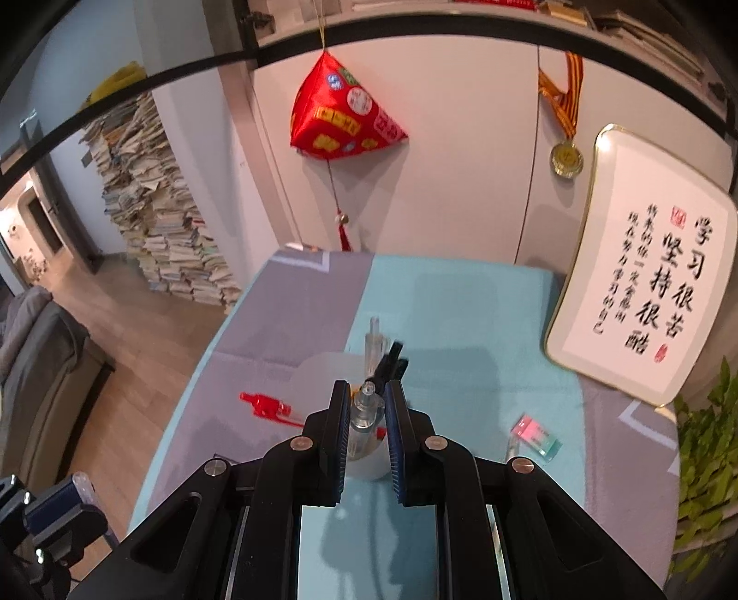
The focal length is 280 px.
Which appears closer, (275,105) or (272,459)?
(272,459)

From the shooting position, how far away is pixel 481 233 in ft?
1.742

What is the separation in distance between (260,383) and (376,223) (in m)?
0.437

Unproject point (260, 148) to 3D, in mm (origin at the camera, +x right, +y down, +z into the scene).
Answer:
(-225, -354, 500)

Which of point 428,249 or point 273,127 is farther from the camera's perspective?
point 428,249

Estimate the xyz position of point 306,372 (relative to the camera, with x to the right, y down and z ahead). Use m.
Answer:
(-0.062, 0.059, 0.282)

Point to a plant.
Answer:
(706, 462)

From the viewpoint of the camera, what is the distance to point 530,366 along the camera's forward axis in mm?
247

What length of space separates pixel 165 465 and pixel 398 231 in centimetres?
58.5

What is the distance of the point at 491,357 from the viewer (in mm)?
262

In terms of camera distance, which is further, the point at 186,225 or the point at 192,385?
the point at 186,225

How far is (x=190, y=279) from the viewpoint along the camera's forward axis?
3.540 ft

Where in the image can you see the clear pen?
(363, 418)

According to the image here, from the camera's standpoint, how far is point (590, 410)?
201mm

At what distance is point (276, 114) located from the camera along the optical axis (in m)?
0.438

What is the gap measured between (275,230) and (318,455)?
0.628 m

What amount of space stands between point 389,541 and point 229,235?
2.392 ft

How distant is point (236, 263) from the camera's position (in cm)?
74.9

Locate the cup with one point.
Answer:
(365,455)

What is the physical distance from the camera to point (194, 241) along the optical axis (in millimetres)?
874

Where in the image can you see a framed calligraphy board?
(646, 286)
